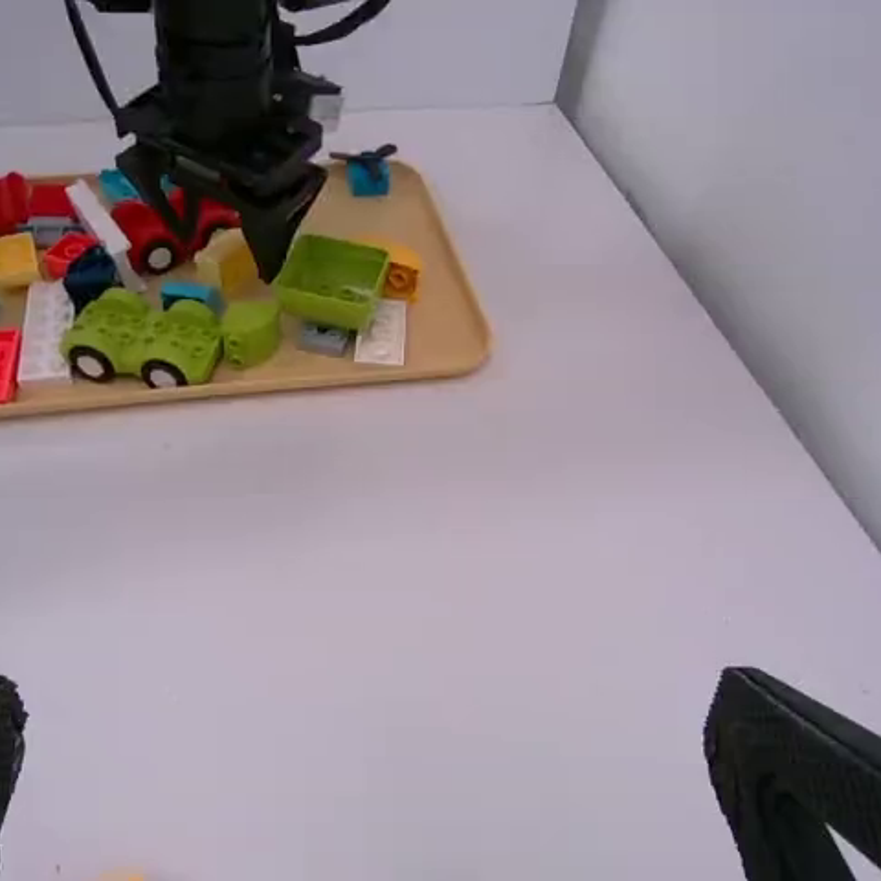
For the fingers to line up with the green car seen at column 120, row 338, the hand should shift 15.4 cm to the left.
The axial distance from the jaws to the tan tray seen at column 446, row 322 is 42.9 cm.
The approach-axis offset between the TCP and the green car seen at column 120, row 338 is 35.9 cm.
